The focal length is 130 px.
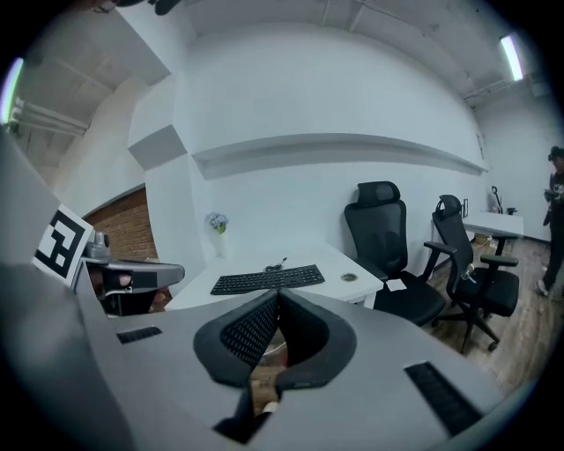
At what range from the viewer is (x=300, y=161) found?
881 mm

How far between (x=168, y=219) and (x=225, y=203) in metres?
0.392

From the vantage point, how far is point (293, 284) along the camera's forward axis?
46.3 centimetres

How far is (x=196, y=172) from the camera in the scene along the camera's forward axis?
75.2 cm

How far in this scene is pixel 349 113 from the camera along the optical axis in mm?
696

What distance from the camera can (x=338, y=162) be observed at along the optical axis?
89.3cm

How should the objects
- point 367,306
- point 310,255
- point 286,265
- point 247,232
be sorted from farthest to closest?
point 247,232
point 310,255
point 286,265
point 367,306

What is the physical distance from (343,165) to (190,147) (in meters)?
1.057

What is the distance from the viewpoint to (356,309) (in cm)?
6.9

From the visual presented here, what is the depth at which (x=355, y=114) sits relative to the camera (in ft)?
2.291

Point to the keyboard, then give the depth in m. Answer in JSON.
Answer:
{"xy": [267, 280], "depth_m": 0.507}

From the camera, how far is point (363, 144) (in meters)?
0.883

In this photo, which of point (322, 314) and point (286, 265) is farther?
point (286, 265)

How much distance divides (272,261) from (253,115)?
2.879 feet

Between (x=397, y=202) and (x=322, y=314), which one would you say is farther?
(x=397, y=202)

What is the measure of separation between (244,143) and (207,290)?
0.806 meters

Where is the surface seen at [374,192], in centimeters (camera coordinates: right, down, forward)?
(65.9, -21.2, 82.2)

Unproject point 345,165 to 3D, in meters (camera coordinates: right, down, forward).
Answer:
(0.478, -0.428, 0.898)
